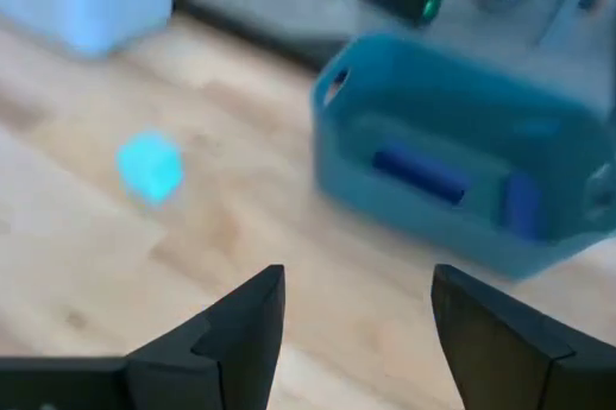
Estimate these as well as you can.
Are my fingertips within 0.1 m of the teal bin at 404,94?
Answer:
No
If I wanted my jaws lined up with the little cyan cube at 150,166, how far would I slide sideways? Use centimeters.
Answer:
Left by 12.4 cm
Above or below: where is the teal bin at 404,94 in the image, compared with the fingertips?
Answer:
Above
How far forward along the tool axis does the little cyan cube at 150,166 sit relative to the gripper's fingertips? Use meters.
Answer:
0.150 m
